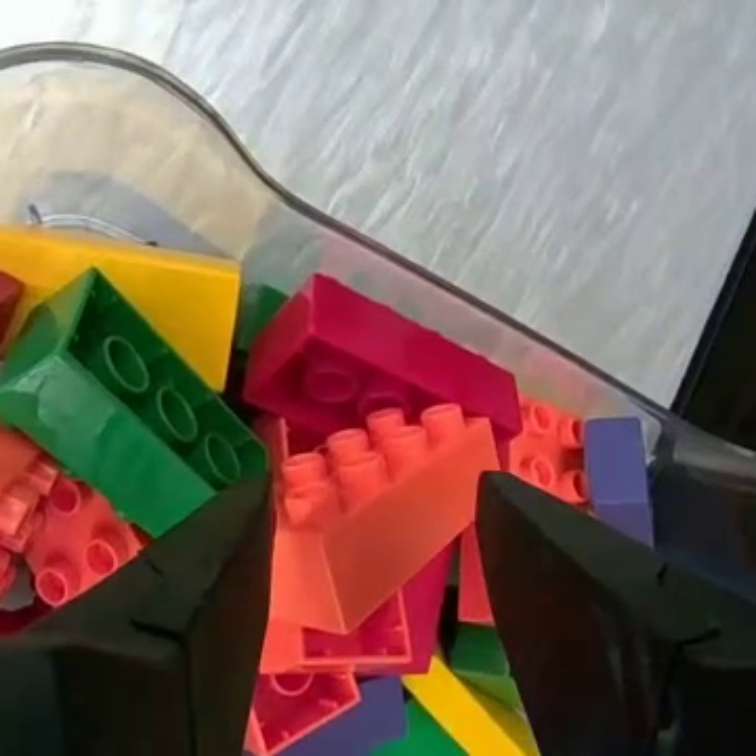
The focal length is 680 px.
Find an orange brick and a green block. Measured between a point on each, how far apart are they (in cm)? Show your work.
Orange brick: pixel (376, 502), depth ≈ 13.4 cm
Green block: pixel (97, 389), depth ≈ 12.5 cm
Offset across the image ≈ 5.7 cm
Depth offset = 13.4 - 12.5 = 0.9 cm
Straight-line distance = √(offset across the image² + depth offset²) = √(5.7² + 0.9²) = 5.8 cm
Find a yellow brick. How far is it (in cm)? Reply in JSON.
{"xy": [181, 284], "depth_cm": 15.7}
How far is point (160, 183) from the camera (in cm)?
20.6
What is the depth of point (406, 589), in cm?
17.9
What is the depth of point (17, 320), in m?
0.153
